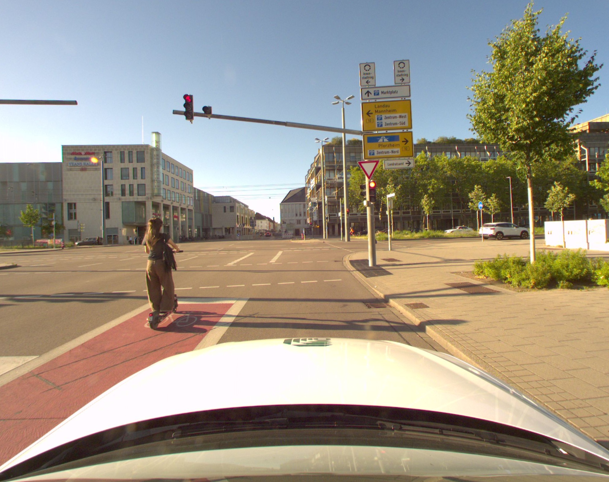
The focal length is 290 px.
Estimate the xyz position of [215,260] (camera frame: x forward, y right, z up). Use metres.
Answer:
(14.94, -4.55, -0.98)

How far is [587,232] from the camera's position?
14108 mm

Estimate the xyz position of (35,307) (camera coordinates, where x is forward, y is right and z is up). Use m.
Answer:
(5.99, -5.53, -1.33)

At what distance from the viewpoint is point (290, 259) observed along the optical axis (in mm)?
14630

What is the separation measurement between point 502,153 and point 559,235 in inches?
472

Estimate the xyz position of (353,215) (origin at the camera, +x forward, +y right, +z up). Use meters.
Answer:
(65.97, 11.26, 5.74)

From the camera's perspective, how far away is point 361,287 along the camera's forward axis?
24.6 feet

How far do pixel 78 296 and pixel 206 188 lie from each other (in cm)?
2807

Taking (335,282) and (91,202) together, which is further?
(91,202)

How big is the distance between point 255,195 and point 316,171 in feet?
116

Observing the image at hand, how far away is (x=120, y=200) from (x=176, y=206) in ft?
52.5

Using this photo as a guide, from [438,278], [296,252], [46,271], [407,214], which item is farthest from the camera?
[407,214]

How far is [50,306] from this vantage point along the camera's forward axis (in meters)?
6.01

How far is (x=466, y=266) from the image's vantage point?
960cm

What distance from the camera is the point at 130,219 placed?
61.1 m

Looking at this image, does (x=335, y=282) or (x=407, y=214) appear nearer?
(x=335, y=282)

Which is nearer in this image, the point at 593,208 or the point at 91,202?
the point at 91,202

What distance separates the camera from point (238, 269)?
36.8 feet

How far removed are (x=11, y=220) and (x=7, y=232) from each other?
11.9 ft

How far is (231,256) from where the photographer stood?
17435 millimetres

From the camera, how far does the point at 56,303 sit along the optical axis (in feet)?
20.5

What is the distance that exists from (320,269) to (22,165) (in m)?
77.8

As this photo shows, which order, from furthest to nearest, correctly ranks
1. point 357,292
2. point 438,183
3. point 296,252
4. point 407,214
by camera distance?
point 407,214 → point 438,183 → point 296,252 → point 357,292
